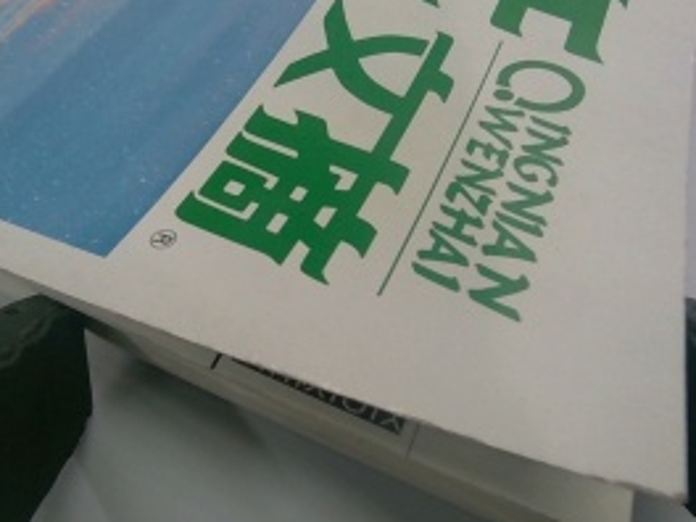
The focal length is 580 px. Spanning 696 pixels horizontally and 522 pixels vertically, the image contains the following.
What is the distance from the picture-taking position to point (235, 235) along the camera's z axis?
0.286 feet

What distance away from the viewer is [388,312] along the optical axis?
0.082 metres

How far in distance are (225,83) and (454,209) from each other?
1.99 inches

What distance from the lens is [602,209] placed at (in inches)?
3.92

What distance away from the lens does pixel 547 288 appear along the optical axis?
88 millimetres

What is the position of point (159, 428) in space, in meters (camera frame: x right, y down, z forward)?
(-0.031, 0.028, 0.092)

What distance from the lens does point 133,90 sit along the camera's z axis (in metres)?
0.106

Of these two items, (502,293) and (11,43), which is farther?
(11,43)

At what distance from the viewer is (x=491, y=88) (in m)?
0.119

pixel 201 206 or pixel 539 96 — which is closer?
pixel 201 206

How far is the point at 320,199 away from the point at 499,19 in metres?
0.076

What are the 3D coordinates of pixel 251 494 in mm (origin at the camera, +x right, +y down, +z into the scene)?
(-17, 42, 101)

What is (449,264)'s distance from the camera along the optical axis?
0.290 feet

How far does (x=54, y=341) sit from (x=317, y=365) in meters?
0.036

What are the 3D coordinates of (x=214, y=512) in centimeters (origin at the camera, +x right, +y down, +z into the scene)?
(-2.4, 4.5, 9.9)

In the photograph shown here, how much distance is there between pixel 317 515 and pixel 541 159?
0.075m

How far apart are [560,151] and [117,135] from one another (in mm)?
79

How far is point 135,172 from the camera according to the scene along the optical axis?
9.3cm

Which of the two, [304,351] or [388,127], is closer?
[304,351]

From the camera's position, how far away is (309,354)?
77mm
